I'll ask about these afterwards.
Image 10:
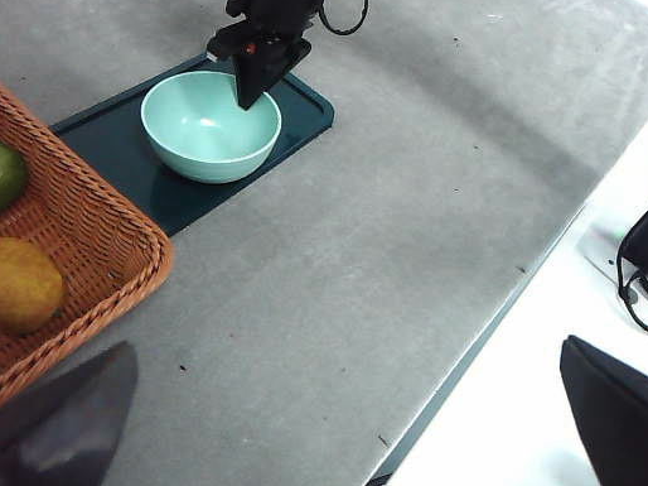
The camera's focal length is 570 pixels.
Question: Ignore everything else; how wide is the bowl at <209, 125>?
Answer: 0.122 metres

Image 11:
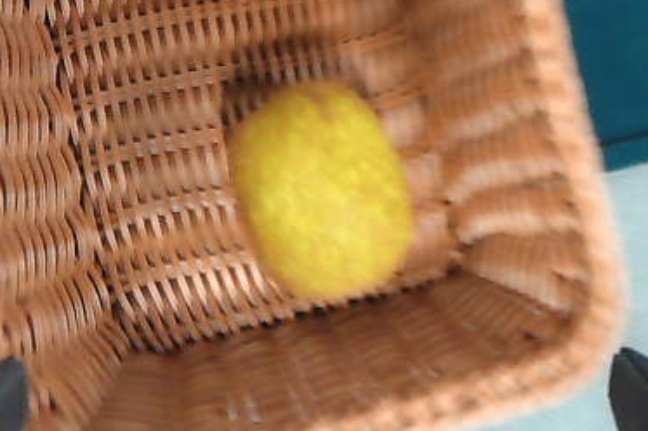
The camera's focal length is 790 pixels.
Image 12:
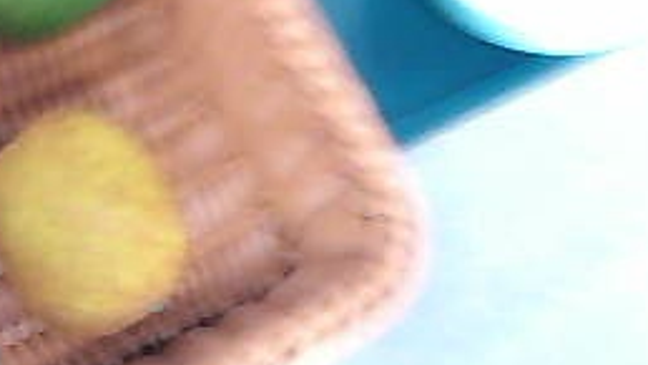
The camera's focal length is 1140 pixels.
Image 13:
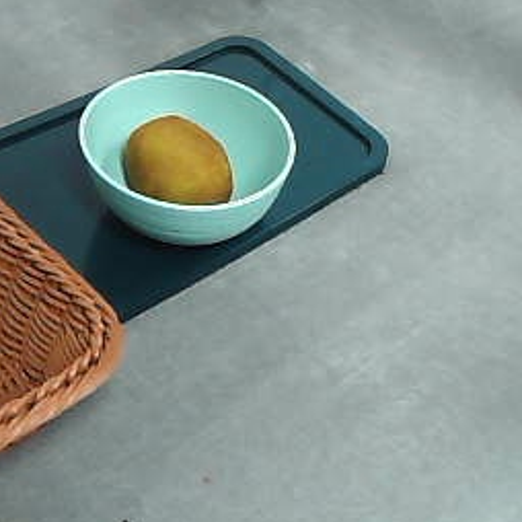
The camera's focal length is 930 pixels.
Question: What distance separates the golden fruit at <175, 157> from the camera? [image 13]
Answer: 0.529 metres

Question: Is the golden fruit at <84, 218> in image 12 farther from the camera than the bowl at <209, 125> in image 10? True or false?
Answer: false

